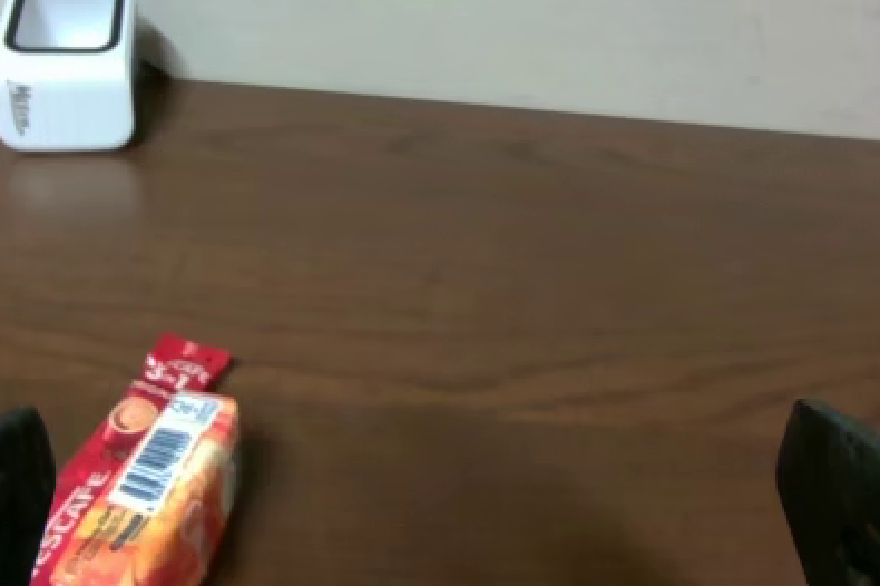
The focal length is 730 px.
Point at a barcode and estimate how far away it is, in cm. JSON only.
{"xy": [148, 477], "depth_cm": 21.0}
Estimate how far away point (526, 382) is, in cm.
33.2
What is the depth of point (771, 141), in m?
0.602
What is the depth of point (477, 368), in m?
0.337
